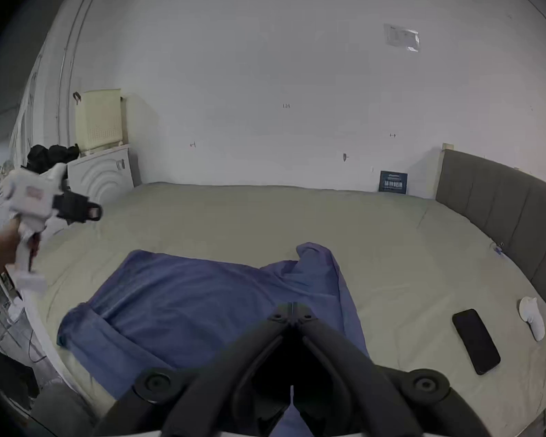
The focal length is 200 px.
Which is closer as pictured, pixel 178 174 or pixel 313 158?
pixel 313 158

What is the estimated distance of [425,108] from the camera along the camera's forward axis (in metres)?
0.773

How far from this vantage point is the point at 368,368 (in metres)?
0.048

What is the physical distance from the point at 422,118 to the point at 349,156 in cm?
52.3

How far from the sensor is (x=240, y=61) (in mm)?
928

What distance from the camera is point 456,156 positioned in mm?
651

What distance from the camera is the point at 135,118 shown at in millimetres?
1239

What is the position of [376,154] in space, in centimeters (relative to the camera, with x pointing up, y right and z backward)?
(37.2, 58.9, -97.7)

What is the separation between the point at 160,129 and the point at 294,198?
3.805 feet

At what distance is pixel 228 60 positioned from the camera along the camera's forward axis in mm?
936

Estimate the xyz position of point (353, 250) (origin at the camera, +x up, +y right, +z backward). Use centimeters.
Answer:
(-8.8, 22.0, -50.2)

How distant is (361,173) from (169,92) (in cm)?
143.0

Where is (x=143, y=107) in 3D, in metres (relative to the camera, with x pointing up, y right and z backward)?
(0.870, -1.063, -1.187)

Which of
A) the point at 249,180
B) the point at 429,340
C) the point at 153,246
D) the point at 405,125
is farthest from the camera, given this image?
the point at 249,180

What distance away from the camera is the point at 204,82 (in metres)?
1.026

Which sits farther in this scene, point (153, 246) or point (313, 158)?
point (313, 158)

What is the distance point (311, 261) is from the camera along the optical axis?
1.434 feet

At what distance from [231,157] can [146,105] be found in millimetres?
908

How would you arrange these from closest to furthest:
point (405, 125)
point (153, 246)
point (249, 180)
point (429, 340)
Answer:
point (429, 340) → point (153, 246) → point (405, 125) → point (249, 180)

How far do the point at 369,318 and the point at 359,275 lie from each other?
12.4 cm

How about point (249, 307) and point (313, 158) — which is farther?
point (313, 158)

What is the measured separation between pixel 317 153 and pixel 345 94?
387 mm

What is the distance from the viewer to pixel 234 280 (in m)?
0.417
